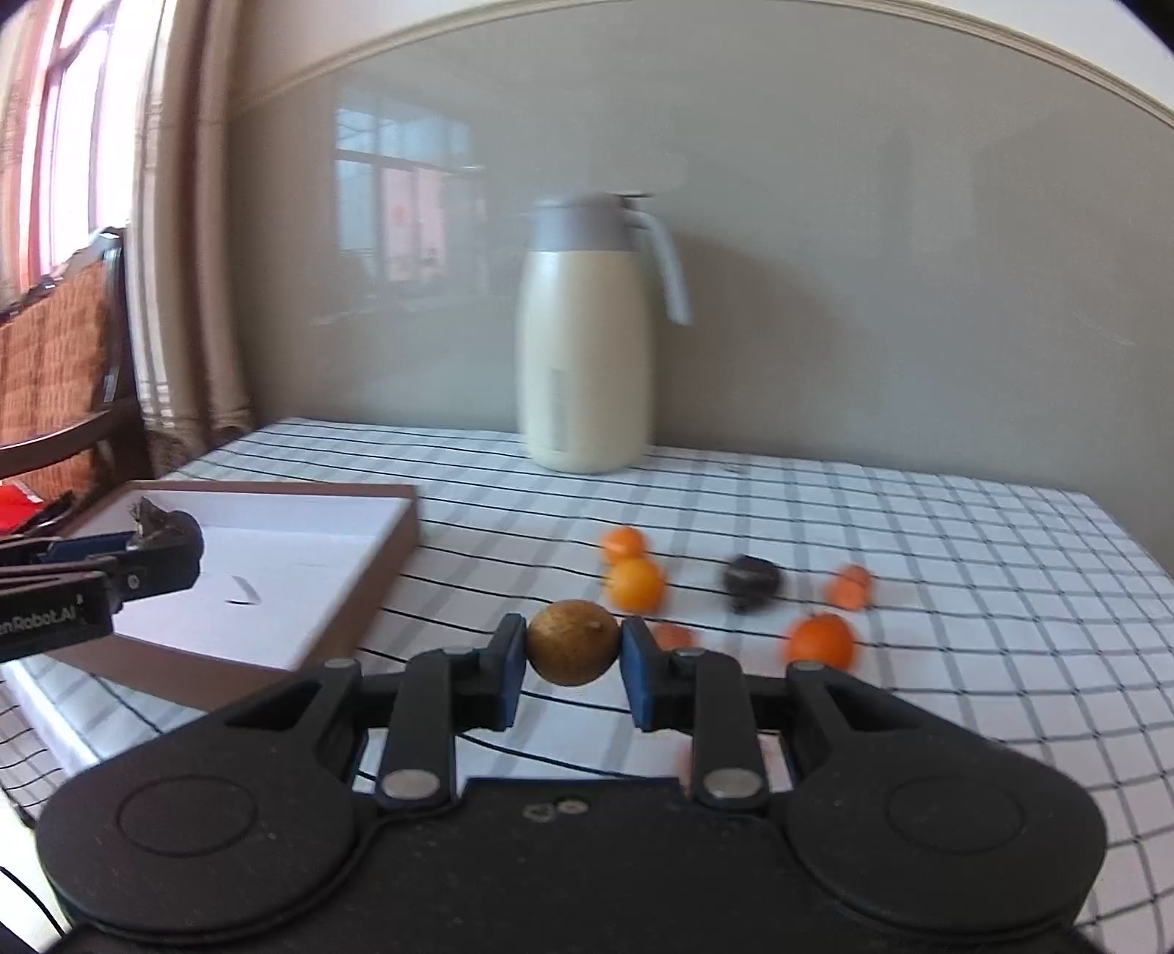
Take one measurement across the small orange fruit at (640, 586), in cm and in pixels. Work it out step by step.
Physical span ≈ 3.6 cm
Edge pixels: (606, 578), (663, 592)
Span in the image = √((663 − 606)² + (592 − 578)²) = 59 px
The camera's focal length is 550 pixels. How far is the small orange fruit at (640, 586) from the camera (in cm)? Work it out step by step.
Distance = focal length × physical span / span in the image = 550 × 3.6 / 59 = 33.6 cm
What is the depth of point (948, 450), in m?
0.524
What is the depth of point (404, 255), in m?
0.638
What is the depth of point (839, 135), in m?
0.435
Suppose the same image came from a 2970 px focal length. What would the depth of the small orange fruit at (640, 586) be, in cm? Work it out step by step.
Distance = focal length × physical span / span in the image = 2970 × 3.6 / 59 = 181.2 cm
